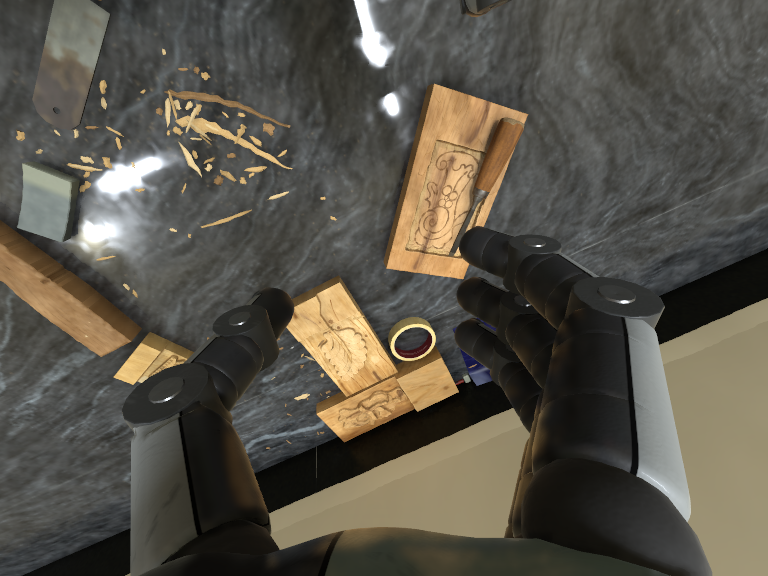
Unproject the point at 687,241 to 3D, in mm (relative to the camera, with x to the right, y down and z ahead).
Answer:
(631, -97, 625)

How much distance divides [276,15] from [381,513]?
30.24 inches

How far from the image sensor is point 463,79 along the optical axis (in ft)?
1.337

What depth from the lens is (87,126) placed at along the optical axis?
1.176 ft

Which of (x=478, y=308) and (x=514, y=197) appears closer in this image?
(x=478, y=308)

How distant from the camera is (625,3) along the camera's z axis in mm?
400

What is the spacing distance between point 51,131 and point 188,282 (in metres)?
0.228

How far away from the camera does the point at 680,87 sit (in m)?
0.467

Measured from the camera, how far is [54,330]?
0.470 meters

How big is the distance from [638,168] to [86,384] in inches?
40.68

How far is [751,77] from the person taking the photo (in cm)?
48.1

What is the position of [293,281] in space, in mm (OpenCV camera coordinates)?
(-152, -11, 504)

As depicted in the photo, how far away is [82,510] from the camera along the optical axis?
0.679m

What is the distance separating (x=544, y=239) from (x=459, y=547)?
0.093 m

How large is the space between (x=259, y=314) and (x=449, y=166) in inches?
15.63

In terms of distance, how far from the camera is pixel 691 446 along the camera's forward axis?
0.466m

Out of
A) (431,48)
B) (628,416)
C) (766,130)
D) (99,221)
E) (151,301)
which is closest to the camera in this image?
(628,416)

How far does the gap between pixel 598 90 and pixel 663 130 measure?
155 mm

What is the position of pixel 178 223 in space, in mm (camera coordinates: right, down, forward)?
(-293, -92, 428)

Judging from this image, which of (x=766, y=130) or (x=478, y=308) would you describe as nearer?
(x=478, y=308)

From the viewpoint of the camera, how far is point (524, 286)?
9.2cm

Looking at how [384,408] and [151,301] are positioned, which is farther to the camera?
[384,408]

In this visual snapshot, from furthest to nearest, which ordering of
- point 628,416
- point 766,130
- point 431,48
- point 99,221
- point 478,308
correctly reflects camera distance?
point 766,130 → point 99,221 → point 431,48 → point 478,308 → point 628,416
